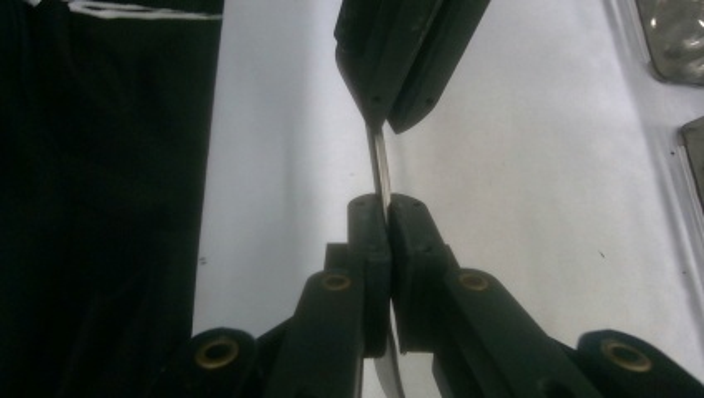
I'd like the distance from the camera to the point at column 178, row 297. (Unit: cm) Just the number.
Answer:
18.6
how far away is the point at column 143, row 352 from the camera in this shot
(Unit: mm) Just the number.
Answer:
170
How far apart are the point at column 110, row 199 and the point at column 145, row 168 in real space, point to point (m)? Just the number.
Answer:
0.024
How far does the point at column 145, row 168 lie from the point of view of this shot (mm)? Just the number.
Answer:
196
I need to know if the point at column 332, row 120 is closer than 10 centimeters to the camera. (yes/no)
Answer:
no
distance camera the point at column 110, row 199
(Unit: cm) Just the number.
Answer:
18.7
